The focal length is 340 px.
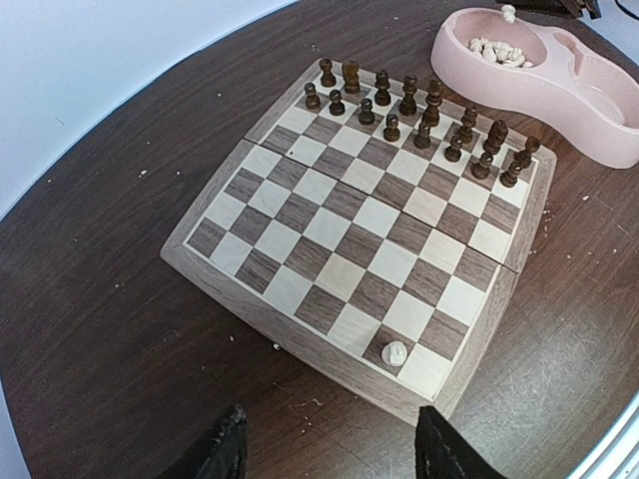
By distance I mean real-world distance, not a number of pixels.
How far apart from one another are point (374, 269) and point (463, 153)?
5.56 inches

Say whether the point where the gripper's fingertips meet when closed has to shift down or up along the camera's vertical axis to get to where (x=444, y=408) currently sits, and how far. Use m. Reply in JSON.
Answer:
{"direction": "down", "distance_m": 0.064}

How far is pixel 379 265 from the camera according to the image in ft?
0.857

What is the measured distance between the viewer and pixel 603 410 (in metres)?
0.211

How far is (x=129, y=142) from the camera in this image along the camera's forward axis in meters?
0.389

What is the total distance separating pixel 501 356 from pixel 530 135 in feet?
0.796

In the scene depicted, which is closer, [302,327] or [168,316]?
[302,327]

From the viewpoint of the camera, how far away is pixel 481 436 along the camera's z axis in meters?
0.225

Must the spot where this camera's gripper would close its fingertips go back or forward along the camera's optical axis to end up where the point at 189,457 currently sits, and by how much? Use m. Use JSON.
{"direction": "back", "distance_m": 0.030}

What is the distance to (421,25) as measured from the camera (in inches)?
15.77

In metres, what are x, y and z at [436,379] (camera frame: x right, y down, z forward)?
(0.079, 0.095, 0.226)

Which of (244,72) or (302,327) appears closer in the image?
(302,327)

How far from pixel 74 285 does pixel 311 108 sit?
34.3cm

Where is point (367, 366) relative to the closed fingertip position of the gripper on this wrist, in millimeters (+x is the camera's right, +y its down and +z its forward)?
(27, 33, 143)

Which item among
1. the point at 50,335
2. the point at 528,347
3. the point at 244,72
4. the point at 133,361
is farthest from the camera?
the point at 244,72

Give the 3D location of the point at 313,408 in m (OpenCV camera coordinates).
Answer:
(-0.013, 0.129, 0.252)

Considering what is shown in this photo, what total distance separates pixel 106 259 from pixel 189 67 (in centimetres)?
30.9

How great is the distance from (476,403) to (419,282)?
11.2 centimetres

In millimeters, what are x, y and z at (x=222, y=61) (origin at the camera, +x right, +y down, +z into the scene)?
(-155, -273, 420)

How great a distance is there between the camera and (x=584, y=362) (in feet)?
0.756

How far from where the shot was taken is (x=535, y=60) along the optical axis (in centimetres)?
32.3

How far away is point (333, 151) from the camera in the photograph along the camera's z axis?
304mm

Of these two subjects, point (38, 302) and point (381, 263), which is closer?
point (381, 263)

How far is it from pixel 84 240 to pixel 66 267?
0.141ft

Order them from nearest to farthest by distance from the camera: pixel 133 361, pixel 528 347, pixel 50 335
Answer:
pixel 528 347
pixel 133 361
pixel 50 335

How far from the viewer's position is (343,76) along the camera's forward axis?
31.1 cm

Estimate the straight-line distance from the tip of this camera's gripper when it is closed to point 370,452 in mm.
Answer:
181
